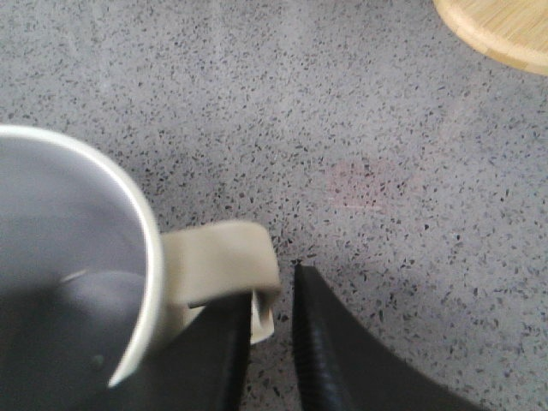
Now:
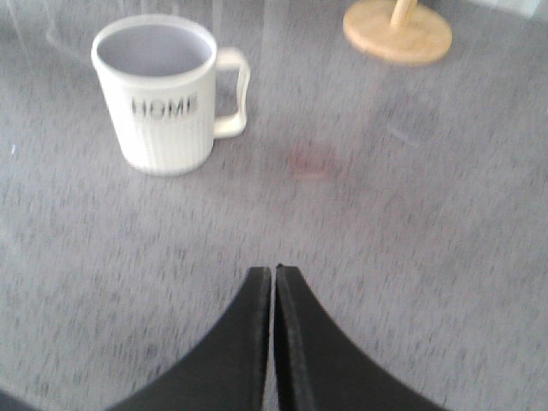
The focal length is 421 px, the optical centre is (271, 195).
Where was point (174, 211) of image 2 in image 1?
out of view
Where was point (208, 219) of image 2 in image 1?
out of view
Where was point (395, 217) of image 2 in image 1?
out of view
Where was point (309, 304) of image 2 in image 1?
on the gripper
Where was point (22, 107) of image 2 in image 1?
out of view
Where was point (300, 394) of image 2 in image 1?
on the gripper
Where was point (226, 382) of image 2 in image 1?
on the gripper
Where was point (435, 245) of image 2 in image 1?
out of view
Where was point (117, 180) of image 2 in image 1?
out of view
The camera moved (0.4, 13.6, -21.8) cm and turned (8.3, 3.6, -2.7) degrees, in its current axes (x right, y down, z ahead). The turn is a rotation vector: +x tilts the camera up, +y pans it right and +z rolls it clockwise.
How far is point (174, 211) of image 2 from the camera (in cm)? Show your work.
Match in image 1: out of view, so can't triangulate
Estimated depth ≈ 32.1 cm
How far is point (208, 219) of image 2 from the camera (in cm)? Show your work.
Match in image 1: out of view, so can't triangulate
Estimated depth ≈ 32.0 cm
